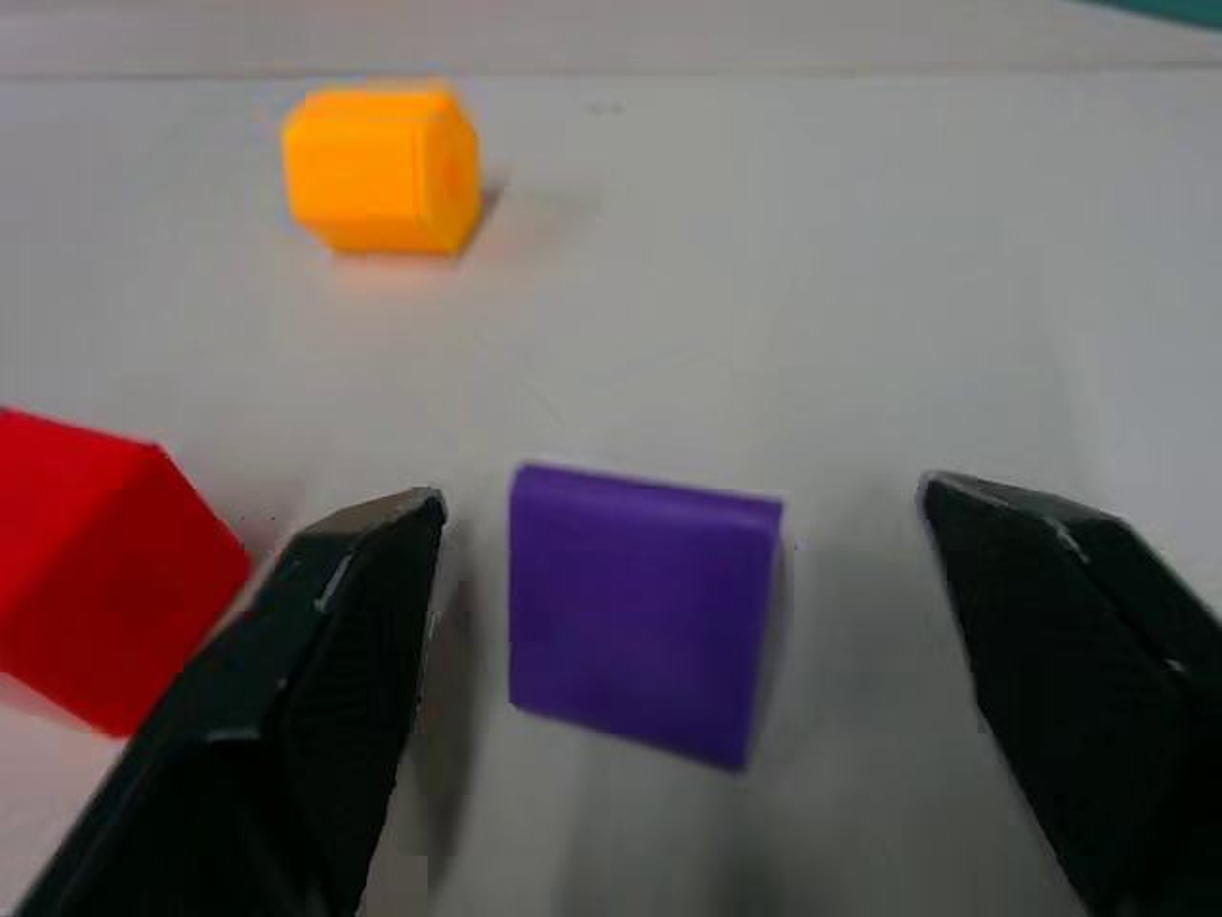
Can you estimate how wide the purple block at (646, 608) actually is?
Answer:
30 mm
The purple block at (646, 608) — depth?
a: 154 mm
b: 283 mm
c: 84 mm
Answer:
c: 84 mm
